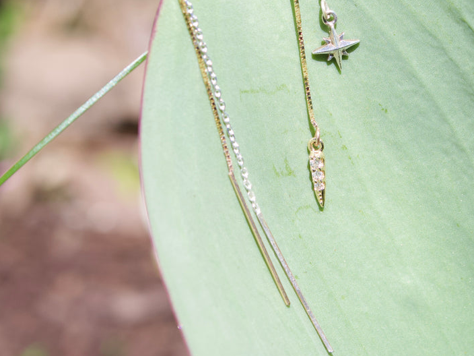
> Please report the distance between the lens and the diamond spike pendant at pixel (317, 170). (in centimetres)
The camera is 13.6 centimetres from the diamond spike pendant at pixel (317, 170).
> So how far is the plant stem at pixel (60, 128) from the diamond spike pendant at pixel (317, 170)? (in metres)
0.041 metres or so.
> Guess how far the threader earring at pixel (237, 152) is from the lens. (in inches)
It's roughly 5.2 inches from the lens.
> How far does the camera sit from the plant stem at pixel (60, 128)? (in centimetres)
That's 13.7 centimetres.
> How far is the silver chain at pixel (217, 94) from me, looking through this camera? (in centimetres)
About 13.1 centimetres from the camera.
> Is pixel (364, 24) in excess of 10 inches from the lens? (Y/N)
N
